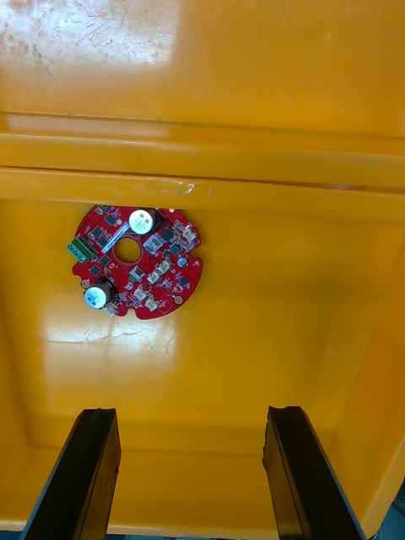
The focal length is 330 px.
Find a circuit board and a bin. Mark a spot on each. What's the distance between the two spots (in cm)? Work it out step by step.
Circuit board: pixel (166, 271), depth ~ 23.1 cm
Bin: pixel (318, 300), depth ~ 25.6 cm
Offset across the image ~ 11.8 cm
Depth offset = 25.6 - 23.1 = 2.5 cm
Distance = sqrt(offset across the image**2 + depth offset**2) = sqrt(11.8**2 + 2.5**2) = 12.1 cm
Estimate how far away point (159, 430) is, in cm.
31.9
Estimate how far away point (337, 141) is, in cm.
18.5
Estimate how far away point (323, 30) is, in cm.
18.3
